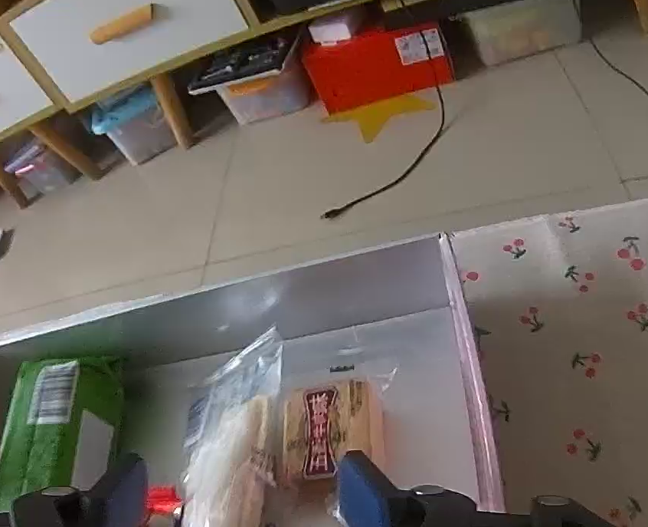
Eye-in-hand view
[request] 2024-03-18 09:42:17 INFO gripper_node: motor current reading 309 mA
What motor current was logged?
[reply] 309 mA
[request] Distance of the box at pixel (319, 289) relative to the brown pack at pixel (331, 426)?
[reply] ~2.4 inches
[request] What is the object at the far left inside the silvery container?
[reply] It is a green package with a barcode on it.
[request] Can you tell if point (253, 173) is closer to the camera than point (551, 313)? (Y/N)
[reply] N
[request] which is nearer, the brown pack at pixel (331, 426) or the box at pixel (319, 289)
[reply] The brown pack, I think.
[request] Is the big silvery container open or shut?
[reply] Open at the top
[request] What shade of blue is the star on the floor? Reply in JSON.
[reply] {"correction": "The star is not blue", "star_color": "yellow"}
